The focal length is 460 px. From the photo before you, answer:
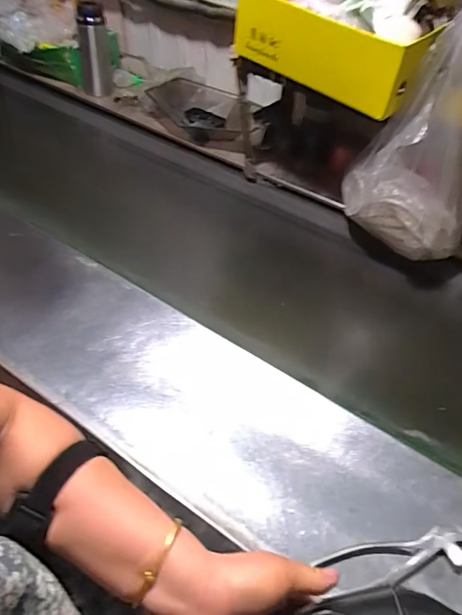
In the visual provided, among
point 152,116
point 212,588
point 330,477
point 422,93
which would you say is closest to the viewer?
point 212,588

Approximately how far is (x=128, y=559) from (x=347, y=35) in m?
0.735

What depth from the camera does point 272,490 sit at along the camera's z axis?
56.4 cm

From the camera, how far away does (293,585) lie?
0.355 meters

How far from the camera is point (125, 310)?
727 mm

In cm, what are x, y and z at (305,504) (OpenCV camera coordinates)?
(8.9, 23.2, 55.4)

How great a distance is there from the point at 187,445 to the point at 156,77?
39.81 inches

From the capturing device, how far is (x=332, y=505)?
21.84 inches

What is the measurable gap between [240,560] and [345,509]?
0.781 feet

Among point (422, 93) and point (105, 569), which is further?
point (422, 93)

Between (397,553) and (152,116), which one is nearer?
(397,553)

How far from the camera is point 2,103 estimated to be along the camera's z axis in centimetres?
133.1

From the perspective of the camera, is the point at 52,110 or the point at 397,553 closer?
the point at 397,553

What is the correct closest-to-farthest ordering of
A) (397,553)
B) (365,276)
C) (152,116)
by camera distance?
1. (397,553)
2. (365,276)
3. (152,116)

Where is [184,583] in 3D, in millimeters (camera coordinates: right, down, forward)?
(-33, 198, 342)

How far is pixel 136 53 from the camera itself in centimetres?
130.8

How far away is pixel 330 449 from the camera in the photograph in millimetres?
599

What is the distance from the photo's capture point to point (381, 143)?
0.798 m

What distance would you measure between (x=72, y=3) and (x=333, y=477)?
4.394 feet

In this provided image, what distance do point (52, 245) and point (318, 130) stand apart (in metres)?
0.685

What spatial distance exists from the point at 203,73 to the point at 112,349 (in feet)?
2.956

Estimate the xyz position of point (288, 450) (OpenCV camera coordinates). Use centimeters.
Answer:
(7.4, 18.3, 59.7)

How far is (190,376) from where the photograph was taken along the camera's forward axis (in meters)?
0.657
